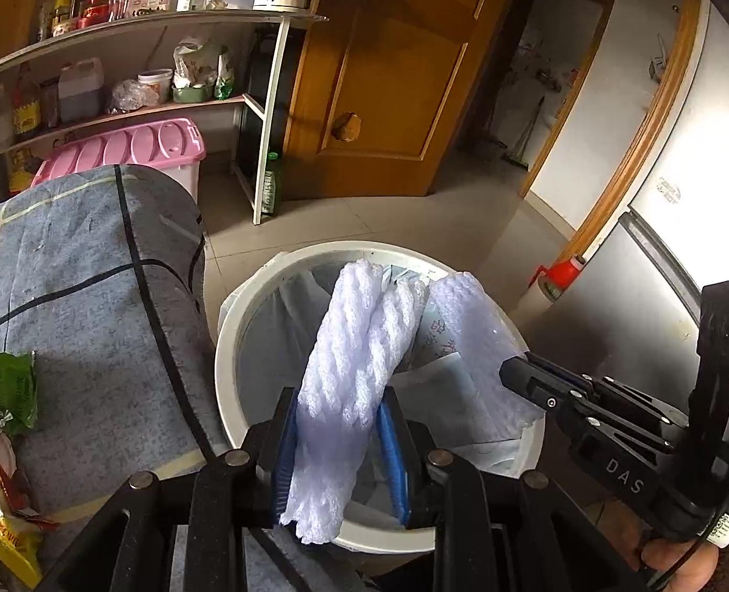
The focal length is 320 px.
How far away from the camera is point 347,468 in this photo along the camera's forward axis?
3.97 inches

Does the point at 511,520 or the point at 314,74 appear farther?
the point at 314,74

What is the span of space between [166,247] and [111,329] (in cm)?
11.2

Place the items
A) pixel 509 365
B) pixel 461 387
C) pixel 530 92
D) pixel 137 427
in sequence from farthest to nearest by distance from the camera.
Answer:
1. pixel 530 92
2. pixel 461 387
3. pixel 509 365
4. pixel 137 427

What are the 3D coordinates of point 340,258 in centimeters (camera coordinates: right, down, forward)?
(-2.0, -3.2, 27.7)

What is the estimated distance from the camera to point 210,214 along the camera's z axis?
3.454 feet

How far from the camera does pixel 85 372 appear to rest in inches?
5.22

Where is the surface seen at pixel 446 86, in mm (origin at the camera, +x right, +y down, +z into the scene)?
(360, -882, 1121)

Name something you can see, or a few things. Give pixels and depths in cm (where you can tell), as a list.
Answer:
- white bin (239,323): 19.3 cm
- cloth-covered table (82,271): 17.7 cm
- shelf rack (134,34)

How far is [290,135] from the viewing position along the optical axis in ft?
3.349

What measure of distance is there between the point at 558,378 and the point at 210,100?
1198 millimetres

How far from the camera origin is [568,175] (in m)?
1.876

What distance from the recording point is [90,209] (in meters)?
0.220

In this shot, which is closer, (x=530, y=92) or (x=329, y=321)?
(x=329, y=321)

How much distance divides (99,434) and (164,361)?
0.060 metres

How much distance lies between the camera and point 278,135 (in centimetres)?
104.2

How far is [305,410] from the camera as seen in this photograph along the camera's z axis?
10.5cm

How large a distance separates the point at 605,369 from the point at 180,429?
712 millimetres
